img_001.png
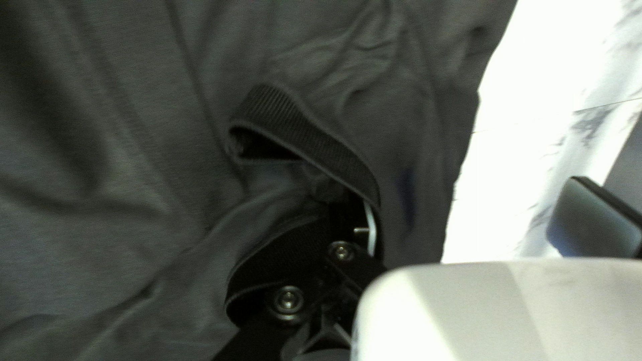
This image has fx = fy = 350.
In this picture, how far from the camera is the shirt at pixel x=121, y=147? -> The depth is 13.6 centimeters.
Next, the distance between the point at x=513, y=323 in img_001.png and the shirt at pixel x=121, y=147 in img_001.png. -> approx 13.7 centimeters
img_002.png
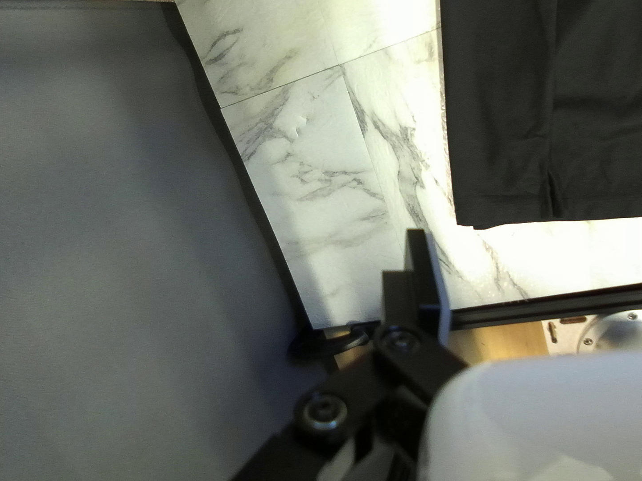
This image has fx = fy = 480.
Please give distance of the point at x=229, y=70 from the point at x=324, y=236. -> About 21.8 centimeters.
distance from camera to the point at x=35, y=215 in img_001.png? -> Somewhere near 12.2 centimeters.
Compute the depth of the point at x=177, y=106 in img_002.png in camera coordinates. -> Somewhere near 56.7 centimeters.
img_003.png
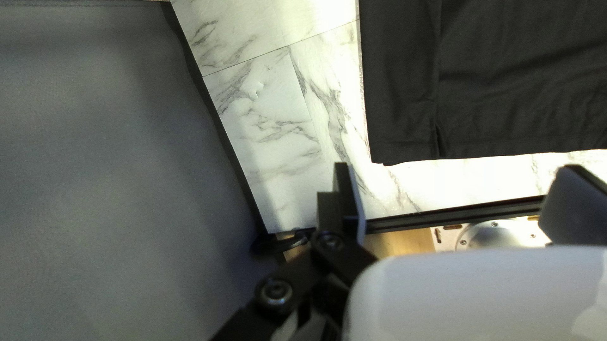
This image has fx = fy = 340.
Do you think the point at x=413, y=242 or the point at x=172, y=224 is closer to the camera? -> The point at x=172, y=224, it seems.
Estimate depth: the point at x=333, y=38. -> 48.5 centimeters from the camera.
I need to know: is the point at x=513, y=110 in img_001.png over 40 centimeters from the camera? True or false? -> False.
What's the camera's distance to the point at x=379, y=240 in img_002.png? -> Roughly 57.9 centimeters.
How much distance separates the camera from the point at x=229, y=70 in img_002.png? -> Somewhere near 56.0 centimeters.
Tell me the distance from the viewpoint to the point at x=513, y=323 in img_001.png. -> Roughly 6.4 centimeters from the viewpoint.
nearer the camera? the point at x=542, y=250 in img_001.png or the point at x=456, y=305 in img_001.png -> The point at x=456, y=305 in img_001.png, I think.
